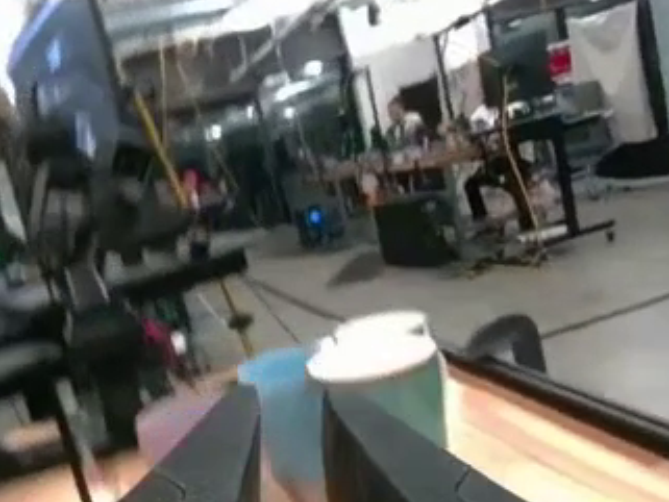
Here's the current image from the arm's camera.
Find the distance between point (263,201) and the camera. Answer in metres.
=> About 5.845 metres.
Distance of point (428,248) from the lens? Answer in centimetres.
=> About 514.6 centimetres.
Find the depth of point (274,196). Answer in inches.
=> About 230.2 inches.
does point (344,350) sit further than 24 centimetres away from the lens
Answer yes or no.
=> Yes.
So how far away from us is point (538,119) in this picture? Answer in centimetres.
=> About 479.2 centimetres.
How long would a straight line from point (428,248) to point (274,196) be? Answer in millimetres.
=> About 1468 millimetres.
